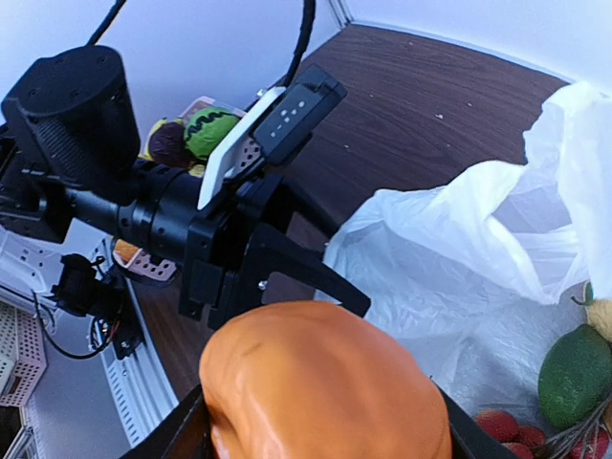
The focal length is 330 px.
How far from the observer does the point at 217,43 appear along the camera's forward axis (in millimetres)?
563

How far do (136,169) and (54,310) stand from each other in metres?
0.714

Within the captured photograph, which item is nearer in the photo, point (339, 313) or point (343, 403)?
point (343, 403)

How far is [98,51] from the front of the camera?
12.7 centimetres

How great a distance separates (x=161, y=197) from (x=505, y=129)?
399 millimetres

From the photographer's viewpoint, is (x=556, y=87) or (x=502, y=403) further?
(x=556, y=87)

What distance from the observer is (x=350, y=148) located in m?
0.447

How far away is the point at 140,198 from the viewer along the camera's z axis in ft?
0.567

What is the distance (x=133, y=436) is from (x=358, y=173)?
0.502m

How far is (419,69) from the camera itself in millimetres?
471

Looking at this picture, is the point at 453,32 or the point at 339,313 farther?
the point at 453,32

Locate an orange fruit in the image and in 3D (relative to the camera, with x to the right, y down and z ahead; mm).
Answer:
(325, 392), at (3, 36, 65)

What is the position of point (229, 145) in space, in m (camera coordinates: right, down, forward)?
(-0.041, -0.041, 0.157)

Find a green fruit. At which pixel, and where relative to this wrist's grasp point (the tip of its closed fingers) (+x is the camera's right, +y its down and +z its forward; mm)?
[574,373], offset (200, 57, 81)

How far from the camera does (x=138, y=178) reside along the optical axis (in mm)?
175

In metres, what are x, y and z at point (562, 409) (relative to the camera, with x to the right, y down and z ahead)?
(0.190, 0.137, 0.165)

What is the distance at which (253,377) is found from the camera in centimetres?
6.7

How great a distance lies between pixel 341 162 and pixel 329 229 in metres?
0.240

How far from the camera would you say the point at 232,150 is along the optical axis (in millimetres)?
159
